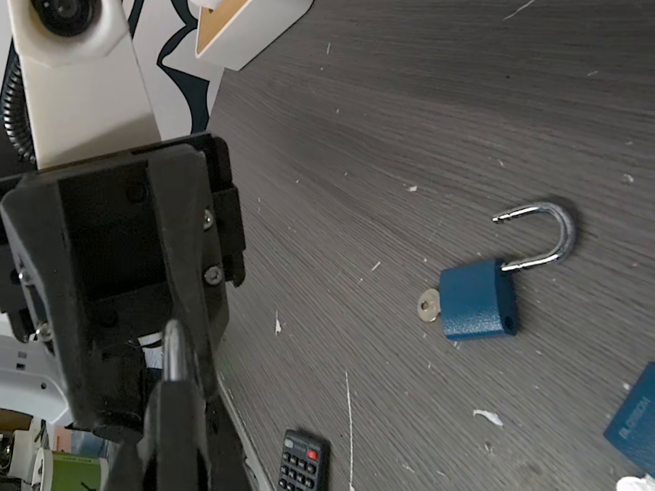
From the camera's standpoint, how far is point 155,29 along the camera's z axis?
2.136 feet

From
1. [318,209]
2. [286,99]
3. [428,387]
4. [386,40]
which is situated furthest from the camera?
[286,99]

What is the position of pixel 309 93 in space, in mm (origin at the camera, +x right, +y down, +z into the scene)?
(-20, -139, 478)

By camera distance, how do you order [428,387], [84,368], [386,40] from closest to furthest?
[84,368] → [428,387] → [386,40]

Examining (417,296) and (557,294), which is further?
(417,296)

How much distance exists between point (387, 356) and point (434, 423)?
48 mm

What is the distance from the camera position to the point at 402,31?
0.39m

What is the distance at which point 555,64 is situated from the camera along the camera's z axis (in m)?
0.30

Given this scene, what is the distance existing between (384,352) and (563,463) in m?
0.11

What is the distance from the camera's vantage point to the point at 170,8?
65.0 cm

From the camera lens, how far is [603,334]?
0.27 meters

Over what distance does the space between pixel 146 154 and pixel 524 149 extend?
217 millimetres

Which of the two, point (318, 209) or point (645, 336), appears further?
point (318, 209)

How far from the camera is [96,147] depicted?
16.0 cm

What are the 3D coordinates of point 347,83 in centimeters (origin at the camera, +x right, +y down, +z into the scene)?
(1.4, -13.2, 43.2)

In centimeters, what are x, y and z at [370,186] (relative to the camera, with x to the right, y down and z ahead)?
(2.7, -4.3, 39.2)

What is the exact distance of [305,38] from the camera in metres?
0.49

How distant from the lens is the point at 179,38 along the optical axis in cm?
67.6

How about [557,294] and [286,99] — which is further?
[286,99]

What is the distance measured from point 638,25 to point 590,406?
16.3cm

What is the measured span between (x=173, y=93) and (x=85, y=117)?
0.60 meters

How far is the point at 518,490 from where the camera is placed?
11.20 inches

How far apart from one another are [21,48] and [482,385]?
275mm
